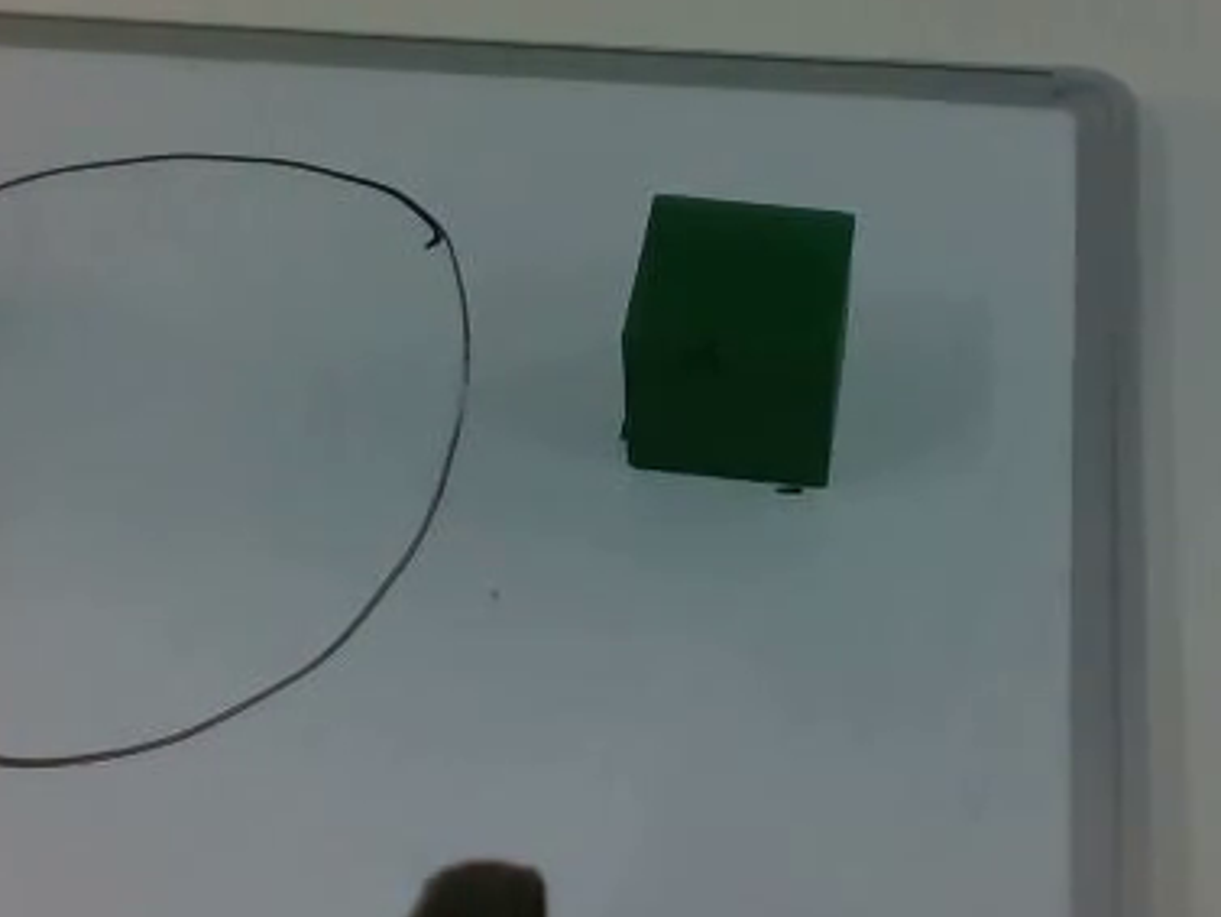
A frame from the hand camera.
1. What would you say the width of the green cube at (740, 312) is?
~1.9 inches
2. Give me the range from the camera to the whiteboard at (121, 429).
~19.9 inches
3. I'd like the distance from the camera to the green cube at (740, 312).
~17.7 inches
